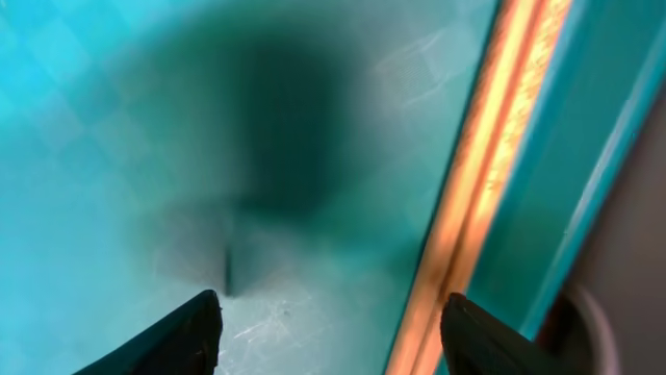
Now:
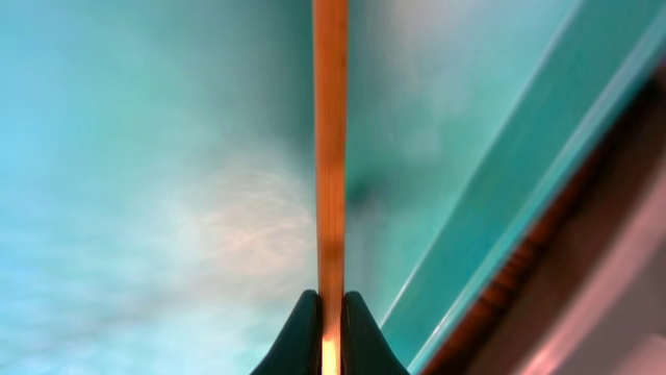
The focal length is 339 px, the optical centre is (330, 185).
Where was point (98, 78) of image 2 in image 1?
[82, 330]
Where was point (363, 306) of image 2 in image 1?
on the gripper
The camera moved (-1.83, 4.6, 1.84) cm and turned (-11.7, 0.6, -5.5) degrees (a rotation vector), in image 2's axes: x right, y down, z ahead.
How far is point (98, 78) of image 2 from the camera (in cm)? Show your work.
In image 1: (82, 330)
Lens distortion: small
With the camera's turn undone = (82, 330) rotated by (11.7, -0.6, 5.5) degrees = (82, 232)
Parallax in y = 232 − 78 = 154 px
Pixels from centre = 232 − 185 = 47 px
Depth = (focal length × move down − pixels from centre × move ahead) ÷ parallax = (339 × 4.6 − 47 × 1.84) ÷ 154 = (1559.4 − 86.48) ÷ 154 = 1472.92 ÷ 154 = 9.6 cm
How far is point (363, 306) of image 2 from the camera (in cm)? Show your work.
In image 1: it moves with the camera, so can't triangulate
Depth ≈ 8.2 cm
